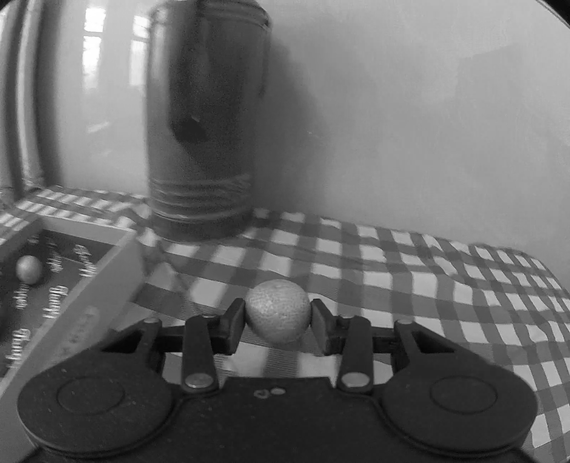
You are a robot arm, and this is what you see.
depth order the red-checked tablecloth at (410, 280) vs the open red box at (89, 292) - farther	red-checked tablecloth
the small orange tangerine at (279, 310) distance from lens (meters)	0.12
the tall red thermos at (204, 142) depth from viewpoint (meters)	0.26
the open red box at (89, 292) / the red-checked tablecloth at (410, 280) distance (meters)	0.30
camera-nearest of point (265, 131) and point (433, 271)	point (433, 271)
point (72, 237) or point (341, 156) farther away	point (341, 156)
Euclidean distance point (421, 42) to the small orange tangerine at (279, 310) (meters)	0.41
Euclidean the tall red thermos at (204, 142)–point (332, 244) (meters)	0.20
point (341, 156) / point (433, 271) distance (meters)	0.21
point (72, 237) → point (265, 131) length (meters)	0.31
